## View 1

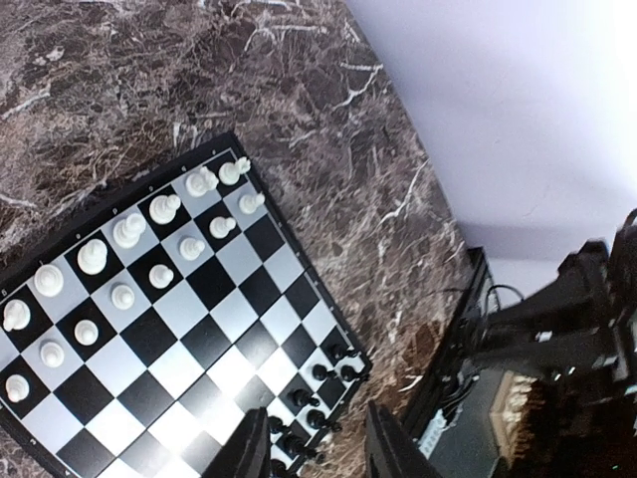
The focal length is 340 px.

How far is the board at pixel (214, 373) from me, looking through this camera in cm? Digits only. 23.8
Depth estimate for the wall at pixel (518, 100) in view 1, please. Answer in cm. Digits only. 45.6
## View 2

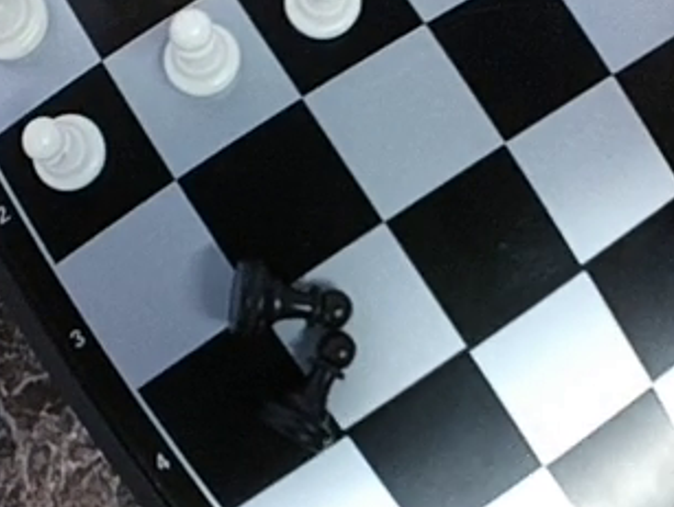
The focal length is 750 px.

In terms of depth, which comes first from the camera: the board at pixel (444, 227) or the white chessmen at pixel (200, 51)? white chessmen
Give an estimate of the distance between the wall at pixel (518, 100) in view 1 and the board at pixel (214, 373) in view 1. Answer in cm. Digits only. 57.2
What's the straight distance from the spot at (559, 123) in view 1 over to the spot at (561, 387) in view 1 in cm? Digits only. 45.2
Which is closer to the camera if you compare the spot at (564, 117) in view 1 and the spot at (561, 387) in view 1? spot at (561, 387) in view 1
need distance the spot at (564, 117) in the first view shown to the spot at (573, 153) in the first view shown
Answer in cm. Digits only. 6.7
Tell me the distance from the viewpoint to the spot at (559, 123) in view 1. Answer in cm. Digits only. 43.4
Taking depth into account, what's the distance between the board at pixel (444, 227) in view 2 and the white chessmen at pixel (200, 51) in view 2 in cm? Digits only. 6.2
